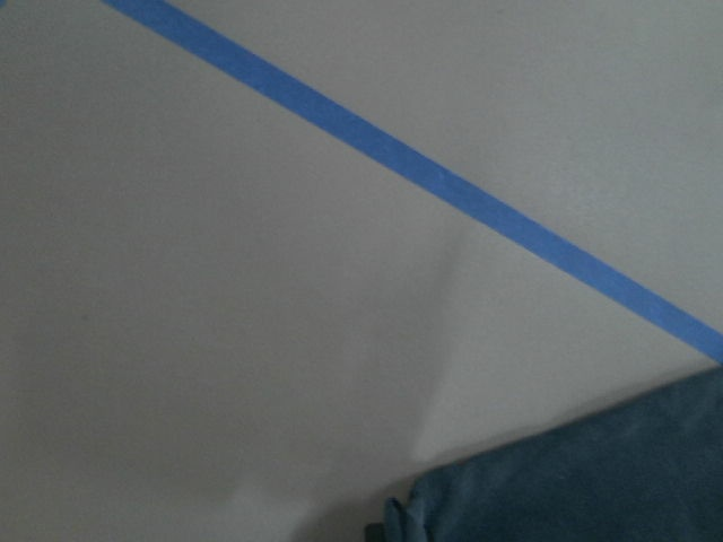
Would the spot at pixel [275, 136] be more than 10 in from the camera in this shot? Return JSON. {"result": false}
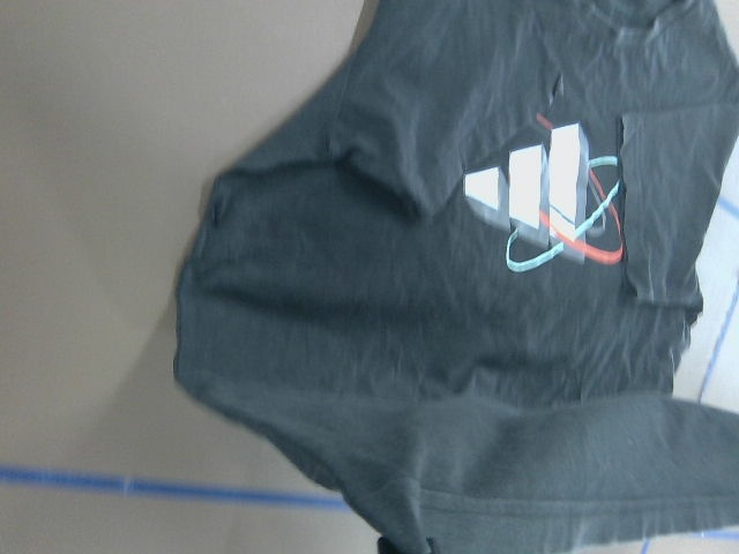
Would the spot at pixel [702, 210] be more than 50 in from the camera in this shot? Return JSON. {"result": false}
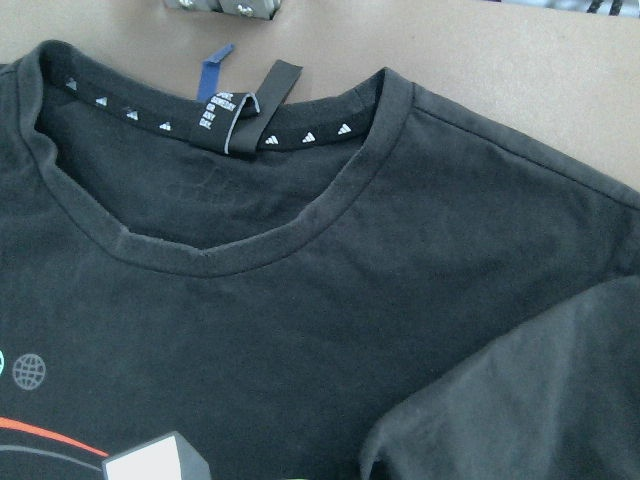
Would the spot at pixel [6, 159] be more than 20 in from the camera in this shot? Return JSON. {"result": false}
